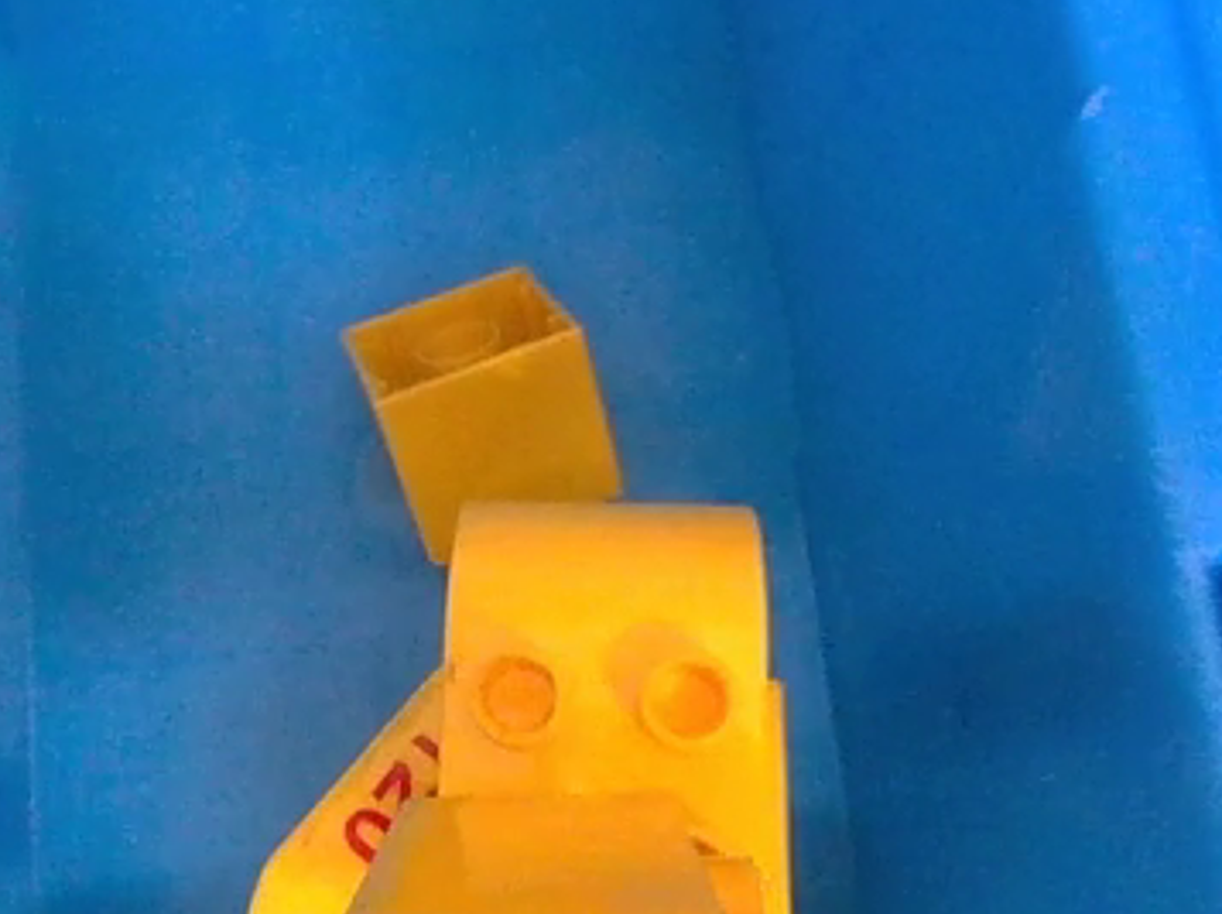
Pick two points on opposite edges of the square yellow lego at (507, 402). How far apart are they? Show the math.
True size ≈ 3.2 cm
Edge pixels: (388, 447), (593, 371)
Size in the image = √((593 − 388)² + (447 − 371)²) = 219 px
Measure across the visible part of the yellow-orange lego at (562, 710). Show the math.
True size ≈ 3.3 cm
Edge pixels: (443, 708), (782, 714)
Size in the image = √((782 − 443)² + (714 − 708)²) = 339 px
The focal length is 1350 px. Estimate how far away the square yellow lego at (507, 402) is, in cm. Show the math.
Distance from the camera = focal length × true size ÷ size in the image = 1350 × 3.2 ÷ 219 = 19.7 cm
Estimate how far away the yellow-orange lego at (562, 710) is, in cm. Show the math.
Distance from the camera = focal length × true size ÷ size in the image = 1350 × 3.3 ÷ 339 = 13.1 cm
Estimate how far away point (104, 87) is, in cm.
23.3
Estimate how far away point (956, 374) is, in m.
0.151
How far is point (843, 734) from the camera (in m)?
0.208
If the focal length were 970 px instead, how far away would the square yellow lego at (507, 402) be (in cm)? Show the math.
Distance from the camera = focal length × true size ÷ size in the image = 970 × 3.2 ÷ 219 = 14.2 cm
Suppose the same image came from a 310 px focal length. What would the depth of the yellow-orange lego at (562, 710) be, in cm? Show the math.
Distance from the camera = focal length × true size ÷ size in the image = 310 × 3.3 ÷ 339 = 3.0 cm
